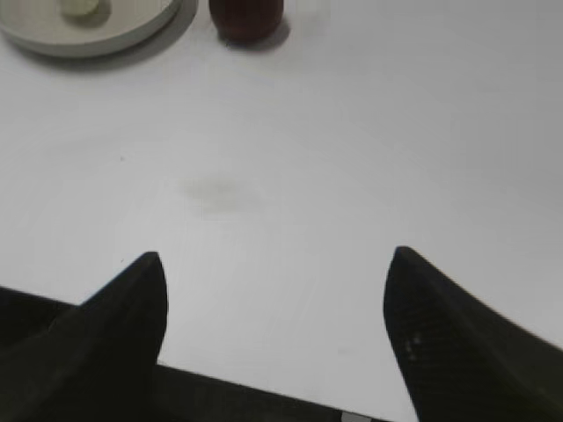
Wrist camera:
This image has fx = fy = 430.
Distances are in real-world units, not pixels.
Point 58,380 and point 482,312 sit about 0.076m from each other.
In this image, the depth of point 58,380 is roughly 0.065m.
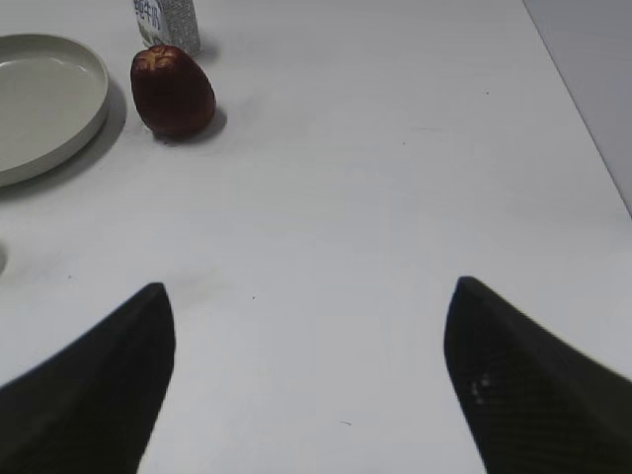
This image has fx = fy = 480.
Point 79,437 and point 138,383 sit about 0.024m from each other.
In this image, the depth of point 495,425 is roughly 0.097m.
